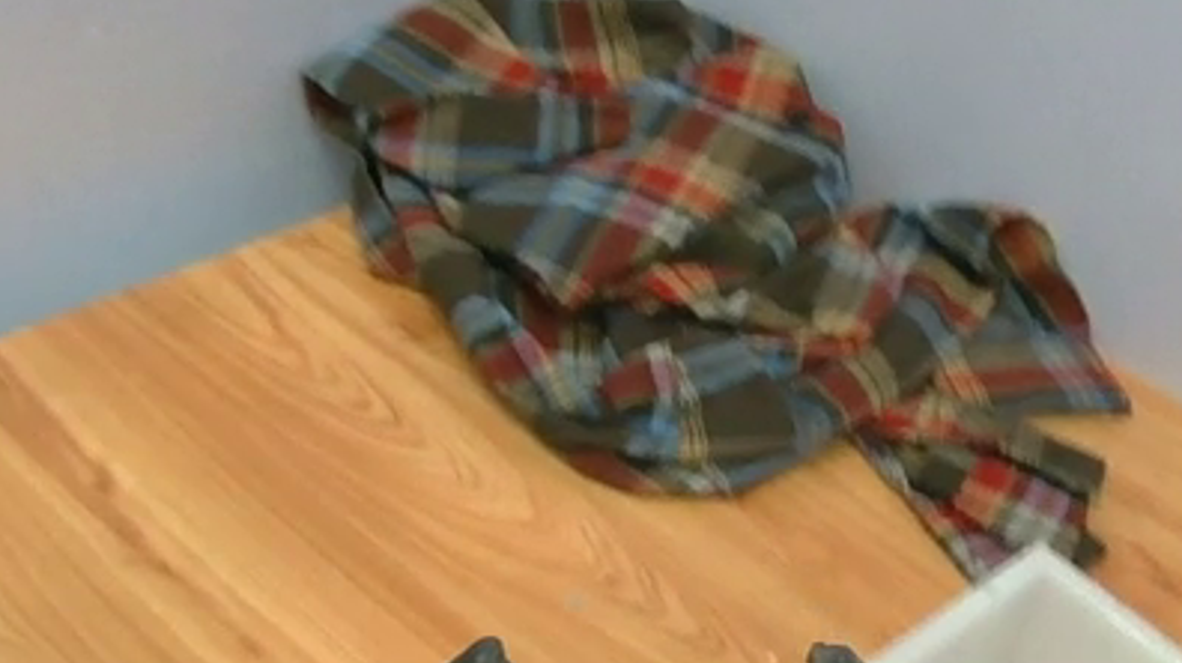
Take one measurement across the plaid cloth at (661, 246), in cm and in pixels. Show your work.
Actual size ≈ 45.8 cm
Edge pixels: (357, 42), (1085, 531)
Apparent size = √((1085 - 357)² + (531 - 42)²) = 877 px
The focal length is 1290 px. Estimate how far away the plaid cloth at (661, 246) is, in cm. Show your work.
Depth = focal length · actual size / apparent size = 1290 · 45.8 / 877 = 67.4 cm
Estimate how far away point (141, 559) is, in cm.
49.8
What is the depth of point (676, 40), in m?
0.750
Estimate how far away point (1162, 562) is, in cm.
59.1
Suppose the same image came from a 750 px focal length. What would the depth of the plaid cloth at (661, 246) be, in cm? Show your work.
Depth = focal length · actual size / apparent size = 750 · 45.8 / 877 = 39.2 cm
